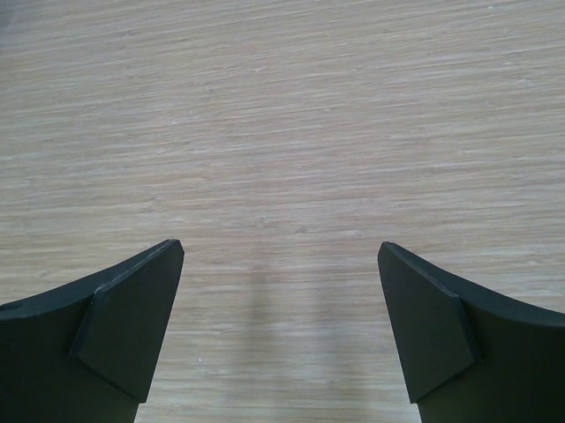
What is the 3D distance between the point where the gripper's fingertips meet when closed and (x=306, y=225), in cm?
13.2

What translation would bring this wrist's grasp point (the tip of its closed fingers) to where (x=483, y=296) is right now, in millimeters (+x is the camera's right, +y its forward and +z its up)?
(55, -60, -4)

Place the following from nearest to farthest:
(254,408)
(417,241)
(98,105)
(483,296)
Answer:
1. (483,296)
2. (254,408)
3. (417,241)
4. (98,105)

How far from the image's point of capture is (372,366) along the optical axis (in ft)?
0.744

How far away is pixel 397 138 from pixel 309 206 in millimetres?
100

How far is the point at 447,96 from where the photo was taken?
1.030 ft

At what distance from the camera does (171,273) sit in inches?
5.58

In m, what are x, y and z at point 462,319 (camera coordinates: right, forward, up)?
(0.043, 0.082, -0.026)

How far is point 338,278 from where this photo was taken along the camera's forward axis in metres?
0.256

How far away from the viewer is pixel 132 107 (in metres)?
0.377

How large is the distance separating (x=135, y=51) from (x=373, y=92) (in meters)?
0.295

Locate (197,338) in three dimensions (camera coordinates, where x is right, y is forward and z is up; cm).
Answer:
(-6.4, 25.3, -9.4)

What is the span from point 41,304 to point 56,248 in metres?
0.275

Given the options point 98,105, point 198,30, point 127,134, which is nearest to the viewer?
point 127,134

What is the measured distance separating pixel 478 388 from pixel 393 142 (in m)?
0.252

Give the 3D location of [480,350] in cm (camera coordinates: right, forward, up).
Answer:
(4.3, 7.5, -3.0)

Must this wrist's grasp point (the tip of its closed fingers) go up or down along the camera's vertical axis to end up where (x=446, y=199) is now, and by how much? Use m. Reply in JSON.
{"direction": "up", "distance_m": 0.027}

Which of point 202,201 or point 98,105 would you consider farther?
point 98,105

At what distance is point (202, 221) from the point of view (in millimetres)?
297

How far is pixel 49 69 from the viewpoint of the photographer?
0.434m

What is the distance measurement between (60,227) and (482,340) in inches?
13.84

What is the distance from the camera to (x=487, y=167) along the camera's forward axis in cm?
27.6

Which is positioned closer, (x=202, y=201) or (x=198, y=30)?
(x=202, y=201)

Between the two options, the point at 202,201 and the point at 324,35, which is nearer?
the point at 202,201

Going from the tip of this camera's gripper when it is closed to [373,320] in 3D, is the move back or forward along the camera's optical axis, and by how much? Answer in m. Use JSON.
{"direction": "forward", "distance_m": 0.090}

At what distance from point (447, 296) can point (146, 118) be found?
0.355 meters

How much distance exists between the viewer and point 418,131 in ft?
0.991
